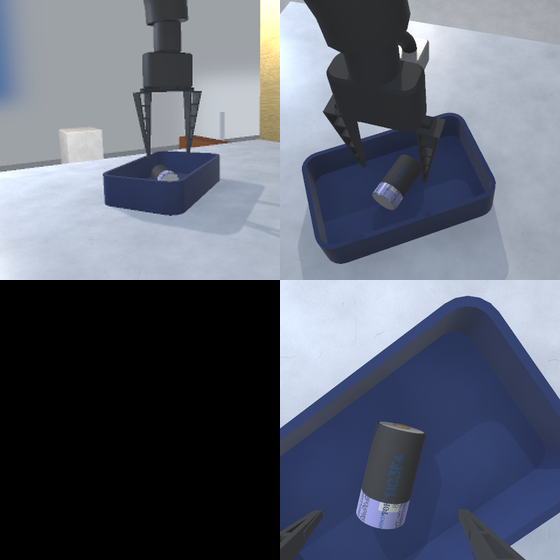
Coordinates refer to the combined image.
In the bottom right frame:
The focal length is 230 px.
In this photo, of the point at (x=316, y=462) and the battery @ (x=390, y=475), the more distant one is the point at (x=316, y=462).
Checking the point at (x=301, y=464) against the point at (x=295, y=422), the farther from the camera turns out to be the point at (x=301, y=464).
The difference in camera distance, the tray @ (x=466, y=460) minus the point at (x=361, y=514), is 3 centimetres.
The range from the camera to the point at (x=432, y=559) is 15 centimetres.
In this image, the depth of the point at (x=353, y=408) is roughly 17 centimetres.
